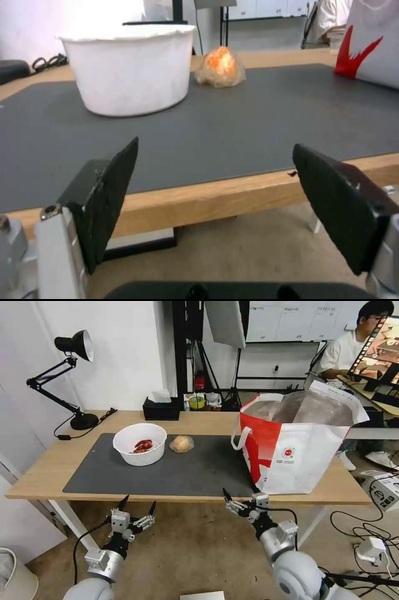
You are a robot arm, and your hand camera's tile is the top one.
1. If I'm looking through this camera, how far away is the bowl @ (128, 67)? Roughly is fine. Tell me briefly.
About 285 mm from the camera.
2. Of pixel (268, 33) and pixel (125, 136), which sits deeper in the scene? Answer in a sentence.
Pixel (268, 33) sits farther back.
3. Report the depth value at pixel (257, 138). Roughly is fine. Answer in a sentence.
The depth is 274 mm.
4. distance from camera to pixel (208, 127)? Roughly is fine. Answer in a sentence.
Its depth is about 298 mm.
